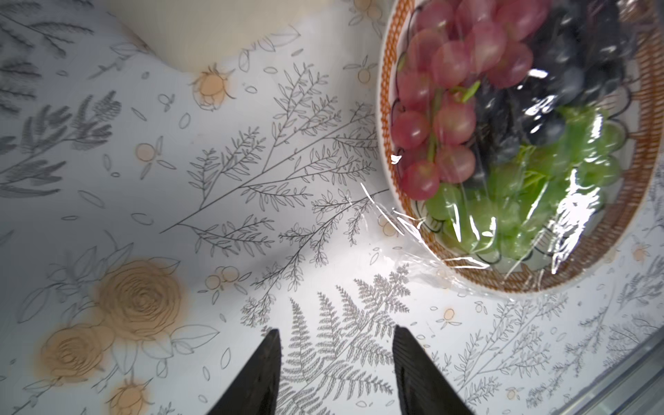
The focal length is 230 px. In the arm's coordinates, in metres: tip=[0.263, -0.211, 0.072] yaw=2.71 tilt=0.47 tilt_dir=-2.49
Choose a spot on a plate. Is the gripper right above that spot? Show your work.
Plate: at (386, 90)
Going straight down, the gripper lands at: (315, 284)
Offset right in the image ≈ 0.031 m
Offset up in the image ≈ 0.102 m
Image right, in the arm's axes = (cos(yaw), sin(yaw)) = (cos(2.71), sin(2.71)) = (-0.908, 0.418)
Image up, in the arm's axes = (-sin(yaw), cos(yaw)) = (-0.418, -0.908)
Move = offset right * image right + offset up * image up = 0.031 * (-0.908, 0.418) + 0.102 * (-0.418, -0.908) = (-0.071, -0.080) m
Target = tip + move = (0.263, -0.211) + (-0.071, -0.080) = (0.192, -0.291) m
Distance to move = sqrt((-0.071)^2 + (-0.080)^2) = 0.107 m
Lined up (within 0.02 m)? 0.107 >= 0.02, so no
